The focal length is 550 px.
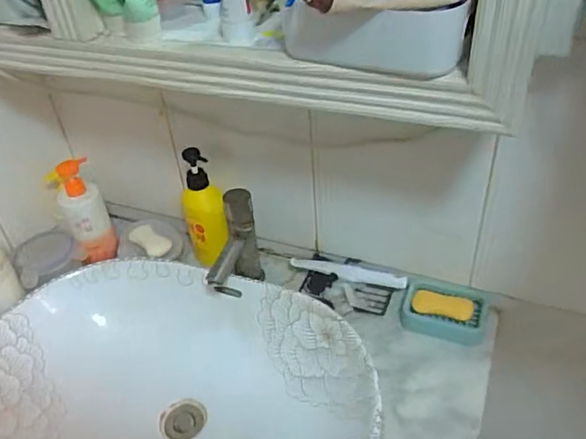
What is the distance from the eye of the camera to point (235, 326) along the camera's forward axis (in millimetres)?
882

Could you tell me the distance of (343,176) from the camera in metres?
0.82

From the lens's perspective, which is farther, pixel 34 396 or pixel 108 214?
pixel 108 214

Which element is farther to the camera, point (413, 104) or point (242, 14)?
point (242, 14)

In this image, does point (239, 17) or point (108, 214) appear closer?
point (239, 17)

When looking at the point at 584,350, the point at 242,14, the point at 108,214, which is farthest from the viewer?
the point at 108,214

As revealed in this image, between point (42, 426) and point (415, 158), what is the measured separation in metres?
0.66

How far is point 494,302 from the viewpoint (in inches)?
33.93

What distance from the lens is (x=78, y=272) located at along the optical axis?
0.91 metres

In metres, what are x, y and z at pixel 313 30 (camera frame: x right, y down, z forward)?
(0.020, -0.178, 0.516)

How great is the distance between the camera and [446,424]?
0.73 meters

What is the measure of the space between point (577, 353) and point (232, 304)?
1.787 ft

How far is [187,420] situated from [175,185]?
1.283 feet

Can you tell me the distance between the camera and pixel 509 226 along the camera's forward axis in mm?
781

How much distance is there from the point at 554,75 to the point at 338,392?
1.576ft

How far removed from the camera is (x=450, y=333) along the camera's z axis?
0.82 m

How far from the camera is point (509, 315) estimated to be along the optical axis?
0.87 meters

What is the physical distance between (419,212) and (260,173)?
0.26 m

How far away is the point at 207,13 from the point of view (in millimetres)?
687

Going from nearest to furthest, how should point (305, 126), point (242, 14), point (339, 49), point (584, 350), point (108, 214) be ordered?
point (339, 49)
point (242, 14)
point (305, 126)
point (584, 350)
point (108, 214)

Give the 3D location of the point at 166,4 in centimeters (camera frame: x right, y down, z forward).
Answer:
(-16.0, -27.3, 69.1)

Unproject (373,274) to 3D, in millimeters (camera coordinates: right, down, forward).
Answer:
(130, 89, 897)

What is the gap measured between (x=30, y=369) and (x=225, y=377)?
0.979 ft
